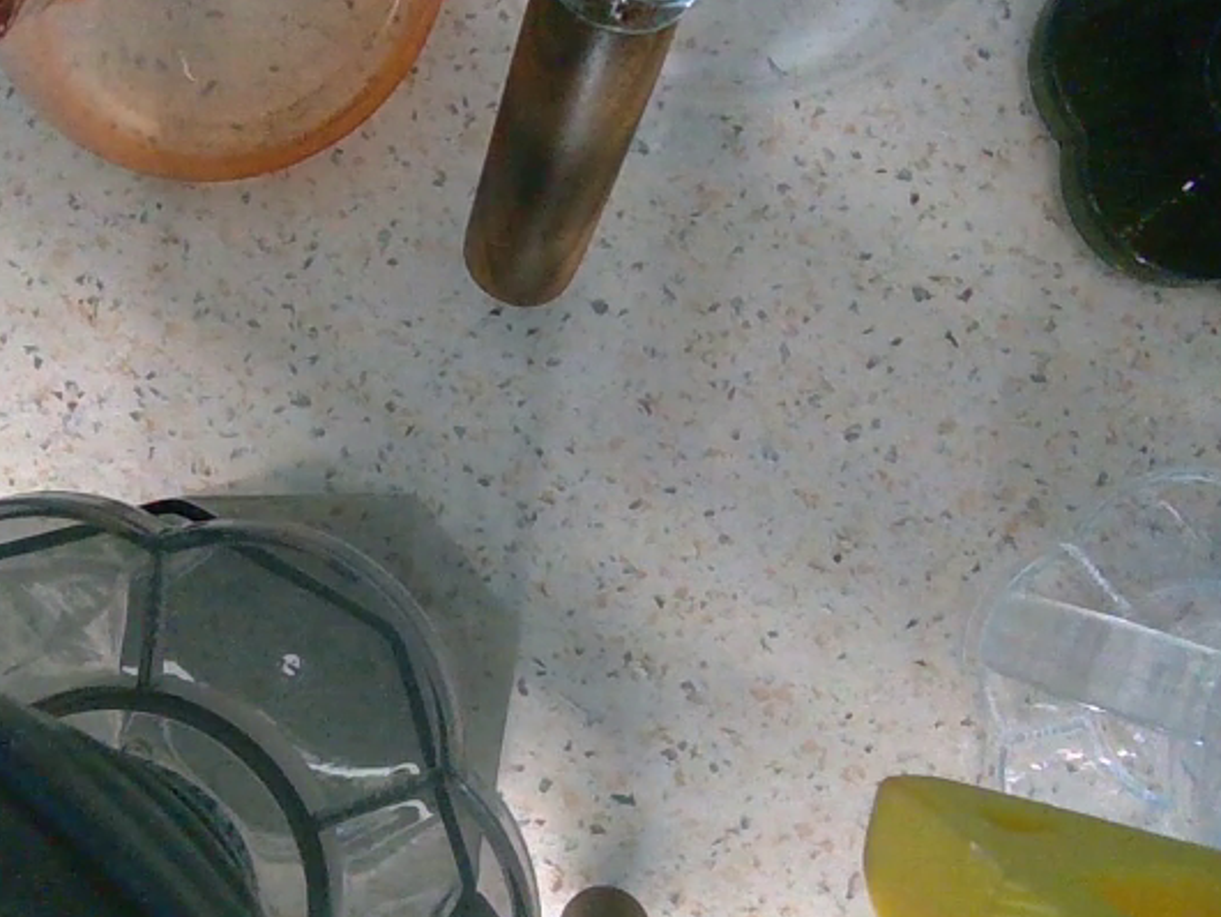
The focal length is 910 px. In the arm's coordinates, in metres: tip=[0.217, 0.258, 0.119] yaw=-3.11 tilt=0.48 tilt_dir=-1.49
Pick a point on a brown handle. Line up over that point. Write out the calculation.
Brown handle: pixel (579, 84)
Where the gripper would land: (519, 656)
Offset right in the image ~ 0.011 m
Offset up in the image ~ 0.091 m
Image right, in the arm's axes = (cos(yaw), sin(yaw)) = (cos(-3.11), sin(-3.11)) = (-1.000, -0.032)
Image up, in the arm's axes = (-sin(yaw), cos(yaw)) = (0.032, -1.000)
Move = offset right * image right + offset up * image up = 0.011 * (-1.000, -0.032) + 0.091 * (0.032, -1.000) = (-0.008, -0.091) m
New position = tip + move = (0.217, 0.258) + (-0.008, -0.091) = (0.209, 0.167) m
Length of the move = sqrt((-0.008)**2 + (-0.091)**2) = 0.091 m
Lined up before moving (within 0.02 m)? 0.091 >= 0.02, so no
